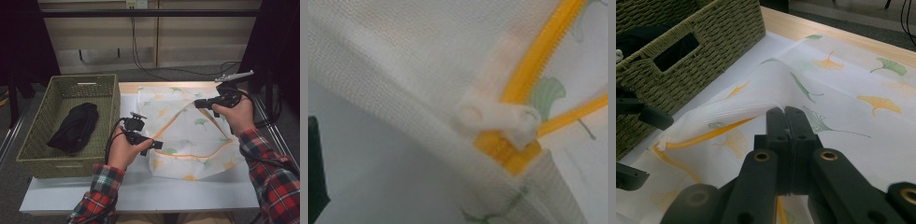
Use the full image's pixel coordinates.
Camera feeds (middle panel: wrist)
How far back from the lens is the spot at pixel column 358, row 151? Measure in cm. 15.6
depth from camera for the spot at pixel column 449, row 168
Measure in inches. 6.6
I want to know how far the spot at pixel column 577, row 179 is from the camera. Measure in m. 0.188
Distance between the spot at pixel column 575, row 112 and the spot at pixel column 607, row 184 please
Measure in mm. 40
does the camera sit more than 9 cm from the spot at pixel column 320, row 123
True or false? True
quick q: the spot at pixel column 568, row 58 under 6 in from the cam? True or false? False
